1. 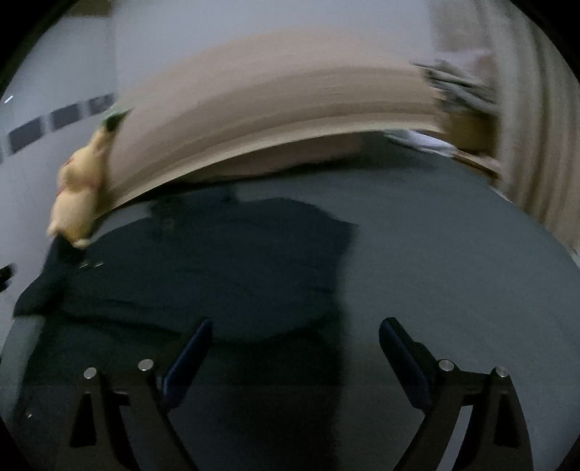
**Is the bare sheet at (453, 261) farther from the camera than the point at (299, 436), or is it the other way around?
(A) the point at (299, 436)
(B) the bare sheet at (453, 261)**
B

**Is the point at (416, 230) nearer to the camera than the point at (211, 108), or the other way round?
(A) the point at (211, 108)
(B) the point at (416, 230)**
B

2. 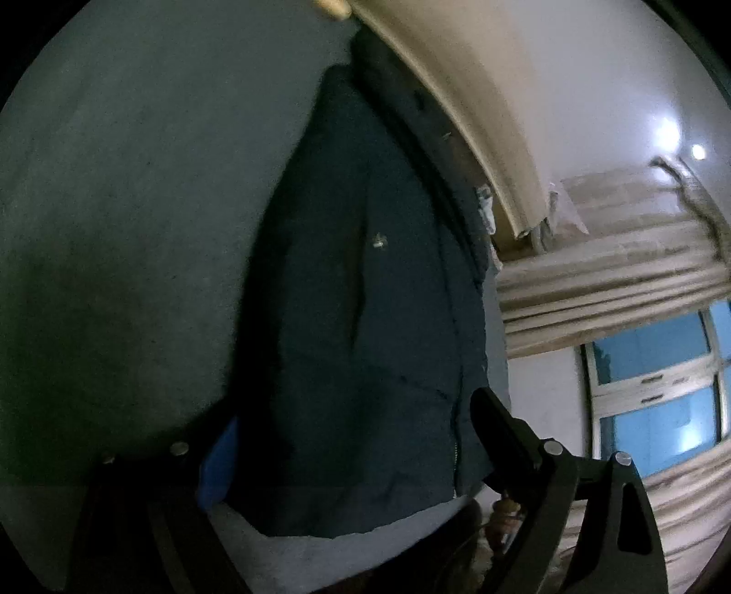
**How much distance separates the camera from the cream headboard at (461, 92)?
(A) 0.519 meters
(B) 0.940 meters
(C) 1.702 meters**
A

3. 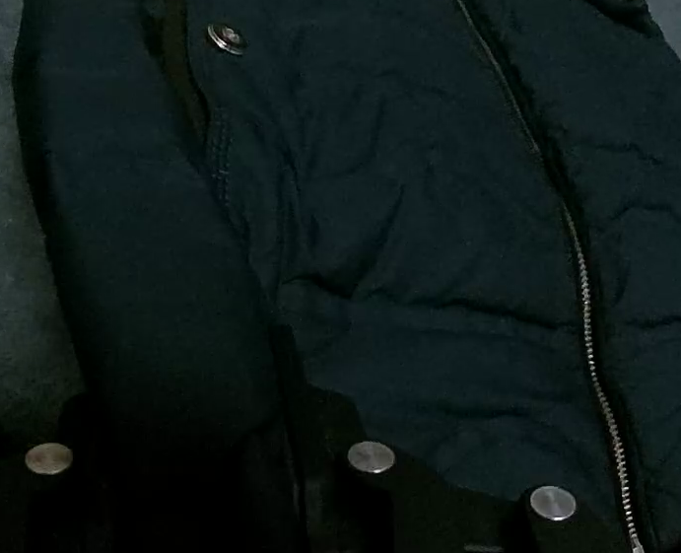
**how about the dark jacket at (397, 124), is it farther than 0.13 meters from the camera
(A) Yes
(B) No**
A

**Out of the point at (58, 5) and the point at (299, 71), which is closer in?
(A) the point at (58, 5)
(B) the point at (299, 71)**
A

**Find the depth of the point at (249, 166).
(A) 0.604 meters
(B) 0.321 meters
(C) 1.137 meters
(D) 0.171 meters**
D

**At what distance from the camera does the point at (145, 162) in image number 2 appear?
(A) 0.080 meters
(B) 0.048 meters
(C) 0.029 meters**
A

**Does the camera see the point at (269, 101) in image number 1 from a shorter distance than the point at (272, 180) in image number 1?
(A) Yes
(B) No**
A

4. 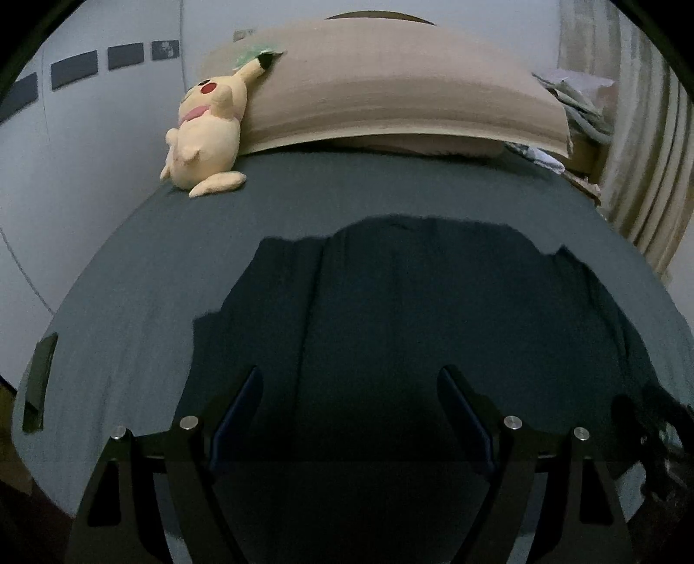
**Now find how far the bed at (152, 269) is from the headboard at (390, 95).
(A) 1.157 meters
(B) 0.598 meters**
B

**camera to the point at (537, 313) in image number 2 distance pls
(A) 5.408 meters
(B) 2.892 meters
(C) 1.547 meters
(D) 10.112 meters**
C

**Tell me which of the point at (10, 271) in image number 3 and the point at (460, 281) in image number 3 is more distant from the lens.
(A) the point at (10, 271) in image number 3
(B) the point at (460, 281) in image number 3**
B

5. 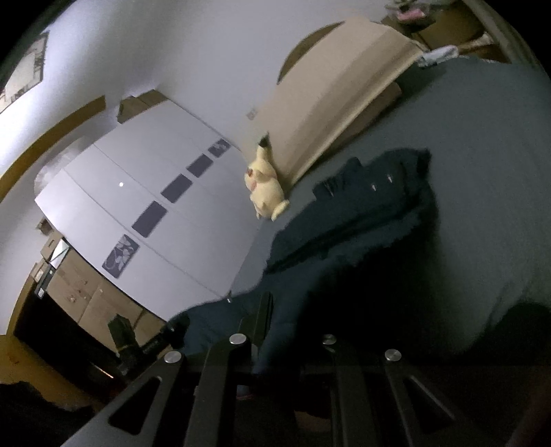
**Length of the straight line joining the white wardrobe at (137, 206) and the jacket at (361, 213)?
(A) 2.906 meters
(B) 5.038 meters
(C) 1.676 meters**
C

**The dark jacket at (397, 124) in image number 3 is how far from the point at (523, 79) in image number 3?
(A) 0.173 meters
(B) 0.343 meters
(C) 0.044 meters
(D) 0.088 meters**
D

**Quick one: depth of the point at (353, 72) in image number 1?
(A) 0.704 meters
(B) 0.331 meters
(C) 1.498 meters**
B

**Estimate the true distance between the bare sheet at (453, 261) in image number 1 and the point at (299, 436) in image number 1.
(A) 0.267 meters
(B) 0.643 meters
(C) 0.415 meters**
A

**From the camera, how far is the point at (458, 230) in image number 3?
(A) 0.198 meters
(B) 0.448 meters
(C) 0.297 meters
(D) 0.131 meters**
A

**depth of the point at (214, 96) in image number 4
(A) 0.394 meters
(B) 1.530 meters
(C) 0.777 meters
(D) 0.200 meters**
A

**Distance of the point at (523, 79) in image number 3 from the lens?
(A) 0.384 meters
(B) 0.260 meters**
B

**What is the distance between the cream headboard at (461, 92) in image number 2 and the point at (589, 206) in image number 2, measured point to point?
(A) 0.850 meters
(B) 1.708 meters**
B

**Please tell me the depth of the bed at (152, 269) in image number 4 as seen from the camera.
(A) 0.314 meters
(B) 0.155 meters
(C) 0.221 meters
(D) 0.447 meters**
A

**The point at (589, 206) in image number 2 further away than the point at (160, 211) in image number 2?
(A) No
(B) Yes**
B

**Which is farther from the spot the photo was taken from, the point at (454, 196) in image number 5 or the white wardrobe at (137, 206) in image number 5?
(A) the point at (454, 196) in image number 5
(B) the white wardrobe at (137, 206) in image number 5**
B

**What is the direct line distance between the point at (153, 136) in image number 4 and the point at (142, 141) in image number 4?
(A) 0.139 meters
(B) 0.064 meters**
B

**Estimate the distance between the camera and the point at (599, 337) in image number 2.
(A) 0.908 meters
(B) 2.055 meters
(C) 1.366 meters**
C

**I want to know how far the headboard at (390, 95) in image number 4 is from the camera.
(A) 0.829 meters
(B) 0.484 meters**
B

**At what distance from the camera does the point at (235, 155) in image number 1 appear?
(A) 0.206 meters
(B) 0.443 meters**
B

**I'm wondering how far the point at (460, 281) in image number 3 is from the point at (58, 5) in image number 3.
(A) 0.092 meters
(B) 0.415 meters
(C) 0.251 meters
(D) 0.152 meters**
D

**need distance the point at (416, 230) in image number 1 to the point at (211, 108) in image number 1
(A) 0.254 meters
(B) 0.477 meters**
B

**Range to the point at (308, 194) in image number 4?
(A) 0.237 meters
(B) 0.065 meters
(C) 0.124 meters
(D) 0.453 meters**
D

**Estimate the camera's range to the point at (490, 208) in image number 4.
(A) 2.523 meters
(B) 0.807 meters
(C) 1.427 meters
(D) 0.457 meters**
D

